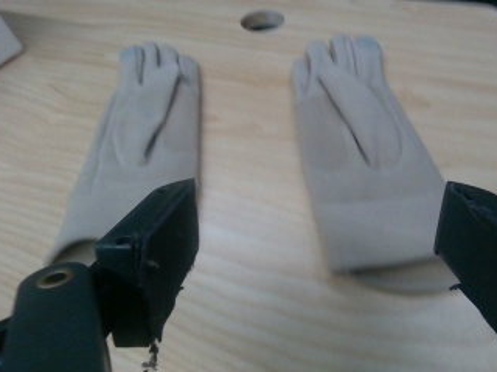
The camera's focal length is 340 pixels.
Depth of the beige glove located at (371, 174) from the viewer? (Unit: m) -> 0.221 m
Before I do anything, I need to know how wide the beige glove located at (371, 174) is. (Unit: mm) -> 88 mm
